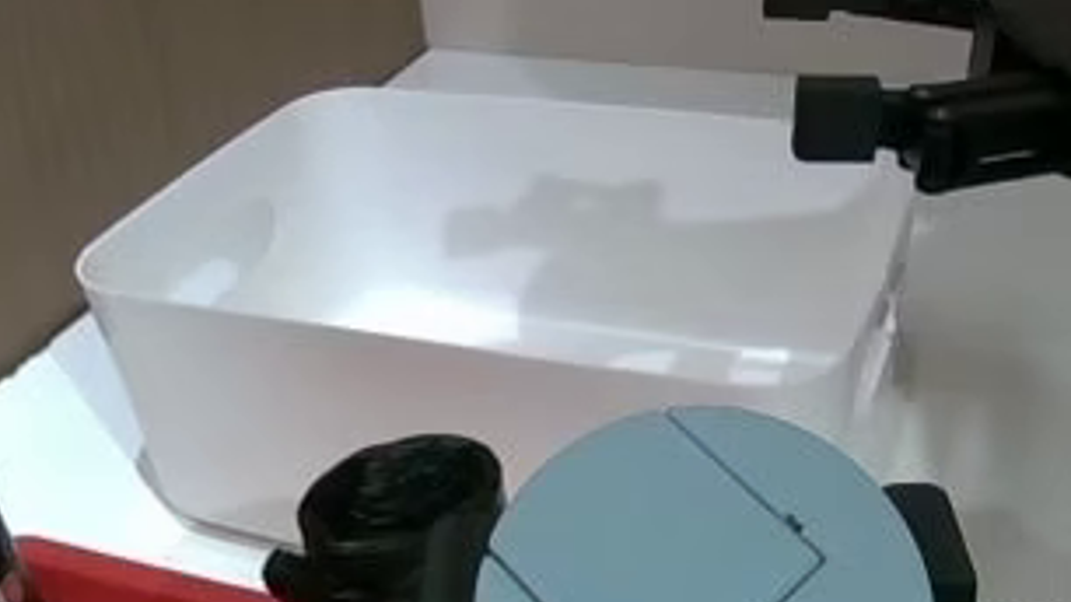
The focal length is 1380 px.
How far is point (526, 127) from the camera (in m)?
0.64
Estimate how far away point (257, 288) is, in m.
0.63
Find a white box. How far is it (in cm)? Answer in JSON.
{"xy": [393, 264], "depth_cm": 68.2}
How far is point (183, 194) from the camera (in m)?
0.57
